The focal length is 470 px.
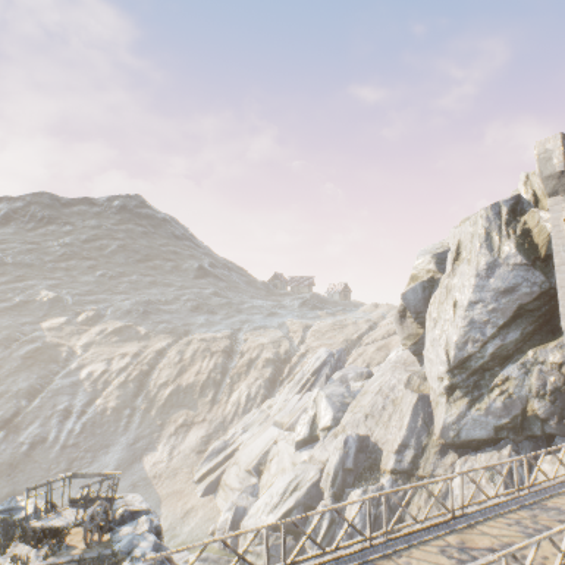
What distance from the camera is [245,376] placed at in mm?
61071

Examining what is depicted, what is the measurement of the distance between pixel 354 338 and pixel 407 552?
55451mm

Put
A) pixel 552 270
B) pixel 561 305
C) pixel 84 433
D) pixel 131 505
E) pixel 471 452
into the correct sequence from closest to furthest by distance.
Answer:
pixel 131 505
pixel 561 305
pixel 552 270
pixel 471 452
pixel 84 433

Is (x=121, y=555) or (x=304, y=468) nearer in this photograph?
(x=121, y=555)

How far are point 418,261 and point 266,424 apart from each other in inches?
848

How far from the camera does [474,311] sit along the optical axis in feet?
85.1

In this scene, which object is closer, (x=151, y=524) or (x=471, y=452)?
(x=151, y=524)

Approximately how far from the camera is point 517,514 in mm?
14583

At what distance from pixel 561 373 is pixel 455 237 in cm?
1326

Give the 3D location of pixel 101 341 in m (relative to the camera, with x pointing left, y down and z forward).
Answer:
(24.89, 7.80, 73.83)

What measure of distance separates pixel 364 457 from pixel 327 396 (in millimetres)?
8083

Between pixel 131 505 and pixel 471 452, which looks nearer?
pixel 131 505

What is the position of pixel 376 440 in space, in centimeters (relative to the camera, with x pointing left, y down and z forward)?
(-670, 1069, 3307)

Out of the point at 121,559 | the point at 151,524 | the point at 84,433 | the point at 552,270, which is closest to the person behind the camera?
the point at 121,559

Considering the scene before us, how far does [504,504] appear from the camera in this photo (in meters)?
15.2

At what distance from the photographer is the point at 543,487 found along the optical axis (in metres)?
16.3

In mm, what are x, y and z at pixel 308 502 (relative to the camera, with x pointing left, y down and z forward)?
(-2081, 14085, 32629)

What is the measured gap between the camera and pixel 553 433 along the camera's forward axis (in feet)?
75.3

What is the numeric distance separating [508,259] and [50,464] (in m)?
45.0

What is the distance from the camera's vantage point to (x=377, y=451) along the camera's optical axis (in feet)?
106

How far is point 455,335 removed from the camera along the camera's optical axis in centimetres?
2669

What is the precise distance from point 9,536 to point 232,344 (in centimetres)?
5394

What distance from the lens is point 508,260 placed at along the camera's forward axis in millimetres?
24785
